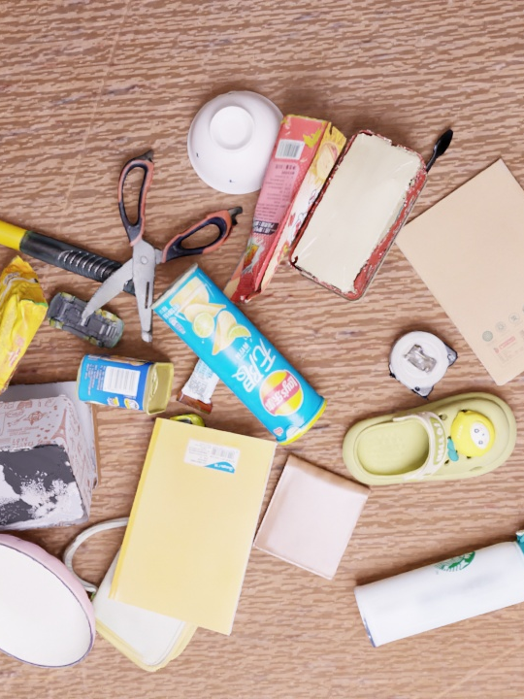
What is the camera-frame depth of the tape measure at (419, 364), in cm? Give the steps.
Edge pixels: (437, 336), (400, 382)
Physical size across the view ≈ 6.5 cm
Apparent size = √((437 - 400)² + (382 - 336)²) = 59 px
Focal length ≈ 890 px
Distance = focal length · physical size / apparent size = 890 · 6.5 / 59 = 98.1 cm
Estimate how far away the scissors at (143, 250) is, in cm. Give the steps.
Edge pixels: (231, 209), (146, 342)
Physical size across the view ≈ 17.8 cm
Apparent size = √((231 - 146)² + (342 - 209)²) = 158 px
Distance = focal length · physical size / apparent size = 890 · 17.8 / 158 = 100.3 cm
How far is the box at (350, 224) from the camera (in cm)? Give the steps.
Edge pixels: (395, 144), (320, 285)
Physical size across the view ≈ 17.3 cm
Apparent size = √((395 - 320)² + (285 - 144)²) = 160 px
Distance = focal length · physical size / apparent size = 890 · 17.3 / 160 = 96.2 cm
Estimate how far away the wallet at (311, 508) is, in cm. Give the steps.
Edge pixels: (330, 471), (291, 564)
Physical size across the view ≈ 11.4 cm
Apparent size = √((330 - 291)² + (564 - 471)²) = 101 px
Distance = focal length · physical size / apparent size = 890 · 11.4 / 101 = 100.5 cm
